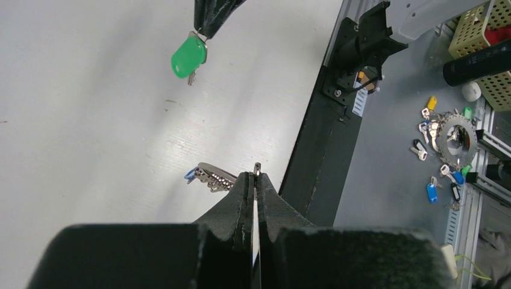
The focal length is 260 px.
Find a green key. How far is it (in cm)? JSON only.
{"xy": [188, 57], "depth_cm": 21.5}
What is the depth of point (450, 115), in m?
0.665
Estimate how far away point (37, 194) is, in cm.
34.3
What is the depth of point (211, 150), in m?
0.436
